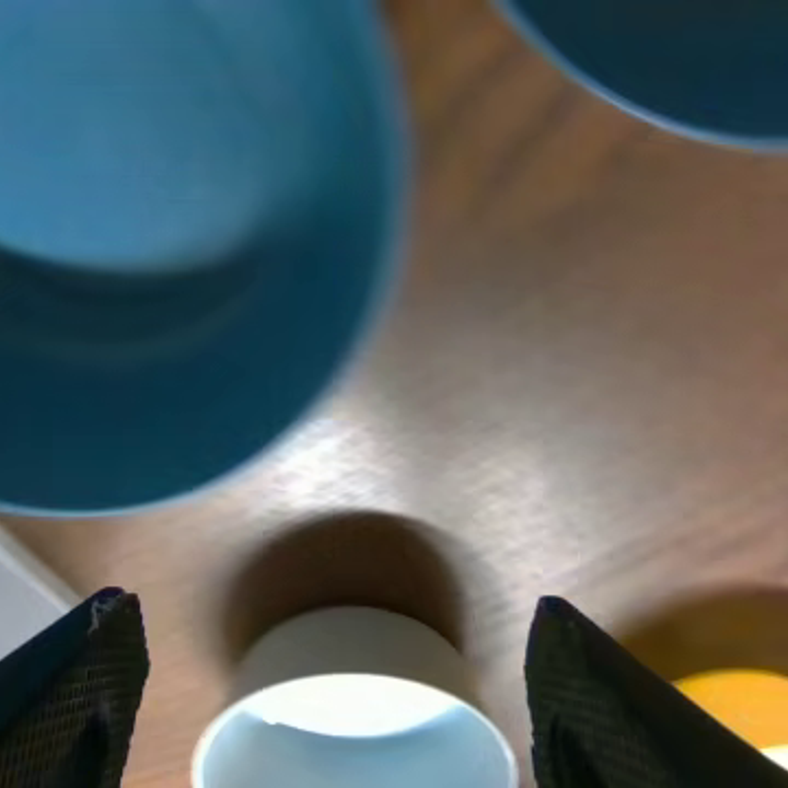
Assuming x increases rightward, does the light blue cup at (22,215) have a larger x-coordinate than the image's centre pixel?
No
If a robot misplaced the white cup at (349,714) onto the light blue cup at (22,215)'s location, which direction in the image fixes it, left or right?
Right
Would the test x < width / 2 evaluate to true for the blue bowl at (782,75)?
No
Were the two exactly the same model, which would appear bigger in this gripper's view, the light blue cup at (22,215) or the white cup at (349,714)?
The light blue cup
